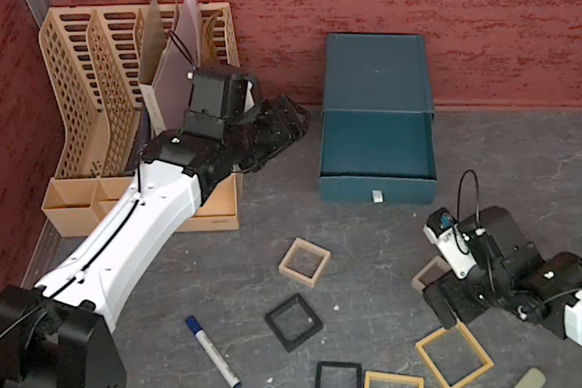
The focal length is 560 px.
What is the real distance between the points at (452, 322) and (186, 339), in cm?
43.6
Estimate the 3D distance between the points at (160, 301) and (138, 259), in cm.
47.3
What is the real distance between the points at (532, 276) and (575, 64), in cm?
73.4
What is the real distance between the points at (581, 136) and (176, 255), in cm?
86.6
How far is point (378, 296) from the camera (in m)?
0.958
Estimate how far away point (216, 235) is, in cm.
102.8
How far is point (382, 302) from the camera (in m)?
0.952
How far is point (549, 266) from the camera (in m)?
0.611
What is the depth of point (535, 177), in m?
1.124
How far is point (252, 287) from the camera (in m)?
0.964
